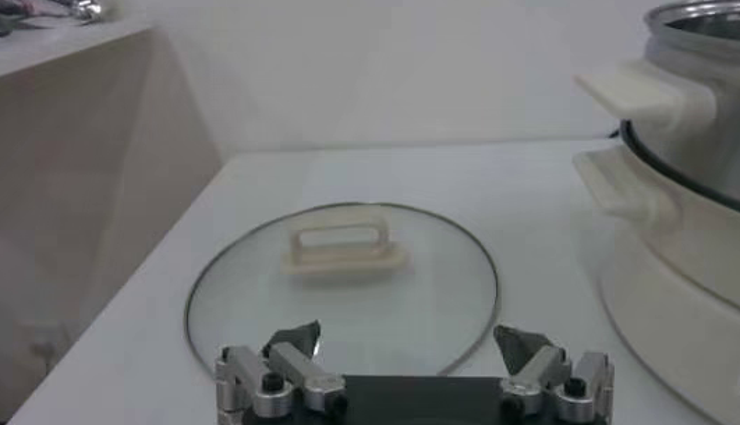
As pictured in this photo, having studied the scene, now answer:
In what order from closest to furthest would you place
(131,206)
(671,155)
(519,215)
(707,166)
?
(707,166), (671,155), (519,215), (131,206)

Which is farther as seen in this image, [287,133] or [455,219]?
[287,133]

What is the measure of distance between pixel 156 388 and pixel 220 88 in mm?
460

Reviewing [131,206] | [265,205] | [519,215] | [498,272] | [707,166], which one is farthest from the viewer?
[131,206]

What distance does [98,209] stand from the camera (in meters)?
0.80

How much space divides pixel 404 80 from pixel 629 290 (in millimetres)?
434

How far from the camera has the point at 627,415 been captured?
28.4cm

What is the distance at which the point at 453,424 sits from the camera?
0.441 feet

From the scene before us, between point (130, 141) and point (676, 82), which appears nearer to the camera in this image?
point (676, 82)

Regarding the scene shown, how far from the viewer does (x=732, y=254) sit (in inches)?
8.84

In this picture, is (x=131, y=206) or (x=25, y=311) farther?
(x=25, y=311)

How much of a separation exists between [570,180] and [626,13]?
0.23 m

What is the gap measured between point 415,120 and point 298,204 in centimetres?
22.9

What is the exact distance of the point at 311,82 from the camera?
2.177ft

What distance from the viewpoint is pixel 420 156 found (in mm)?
652

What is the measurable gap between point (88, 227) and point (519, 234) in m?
0.73

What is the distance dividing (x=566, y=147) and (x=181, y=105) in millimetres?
565

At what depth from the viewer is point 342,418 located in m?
0.14

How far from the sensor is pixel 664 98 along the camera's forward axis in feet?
0.72

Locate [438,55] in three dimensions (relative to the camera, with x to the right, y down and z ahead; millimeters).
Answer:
(95, -216, 630)

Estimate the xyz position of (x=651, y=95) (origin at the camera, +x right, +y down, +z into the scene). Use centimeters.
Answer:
(14.3, -5.9, 22.4)

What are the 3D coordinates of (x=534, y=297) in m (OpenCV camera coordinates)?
(0.142, 0.073, 0.387)

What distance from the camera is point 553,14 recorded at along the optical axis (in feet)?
1.94
